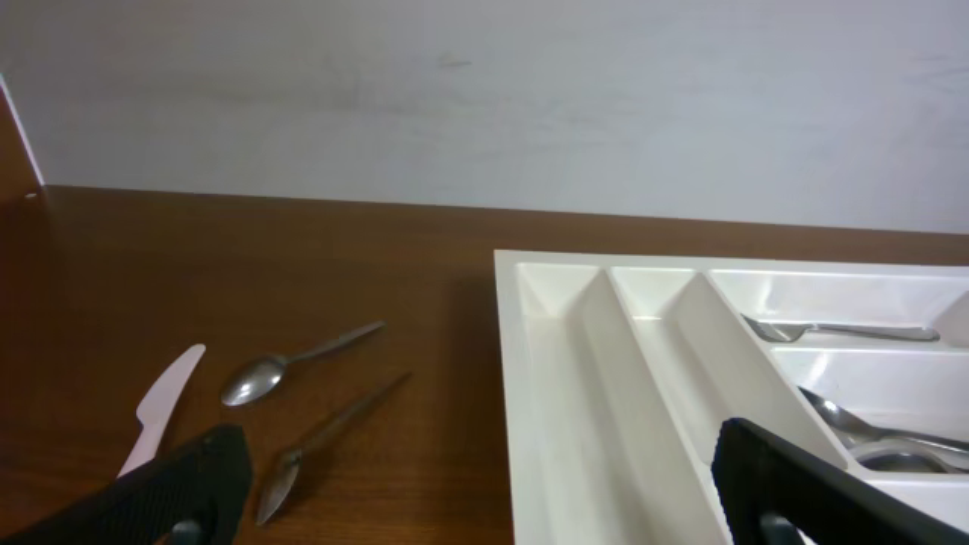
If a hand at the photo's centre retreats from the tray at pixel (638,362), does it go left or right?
left
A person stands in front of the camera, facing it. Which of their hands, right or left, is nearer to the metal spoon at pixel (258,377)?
right
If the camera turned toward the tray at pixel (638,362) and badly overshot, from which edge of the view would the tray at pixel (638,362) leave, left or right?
left
